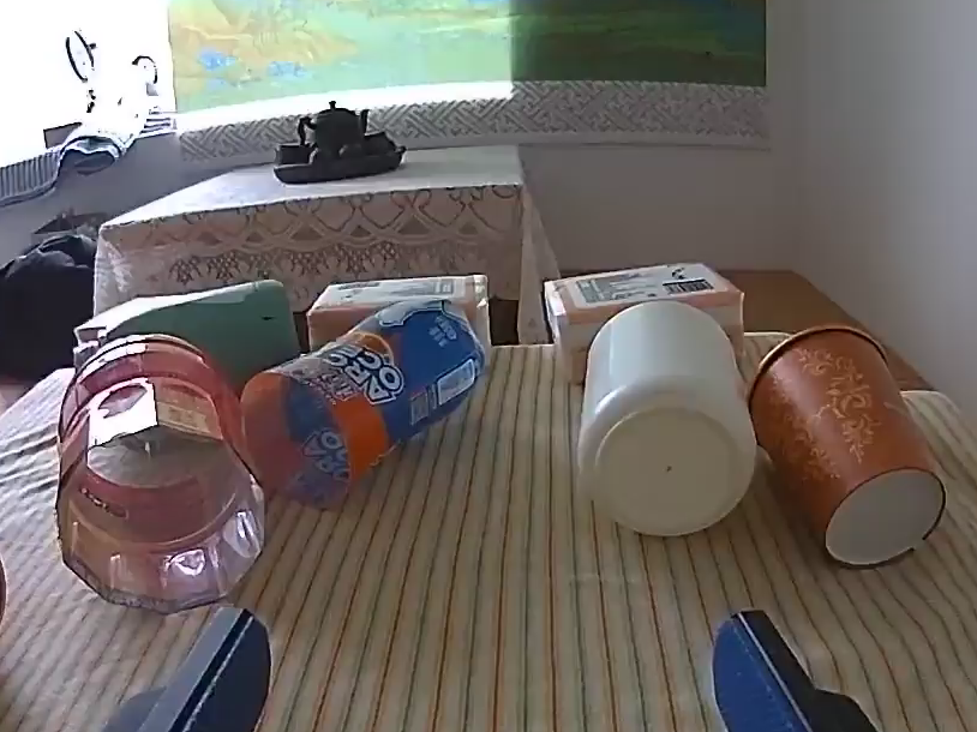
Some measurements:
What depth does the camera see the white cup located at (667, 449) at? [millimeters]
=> 275 mm, roughly.
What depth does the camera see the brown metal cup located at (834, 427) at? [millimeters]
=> 260 mm, roughly.
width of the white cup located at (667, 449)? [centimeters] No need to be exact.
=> The white cup located at (667, 449): about 7 cm.
